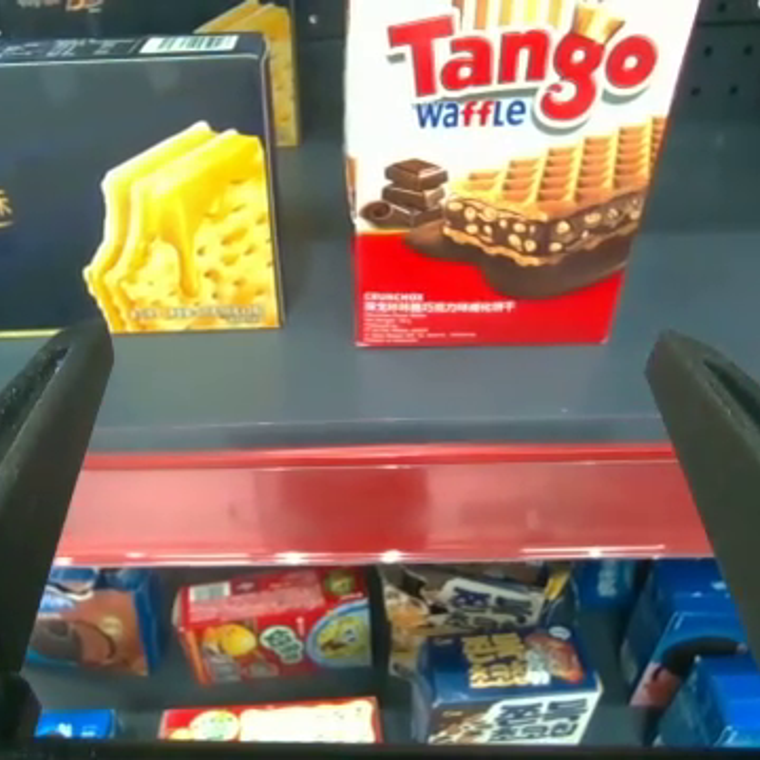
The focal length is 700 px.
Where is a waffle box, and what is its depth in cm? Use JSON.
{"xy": [509, 91], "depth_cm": 20.9}
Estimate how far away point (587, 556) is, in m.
0.24
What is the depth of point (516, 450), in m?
0.23
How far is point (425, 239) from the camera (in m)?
0.24
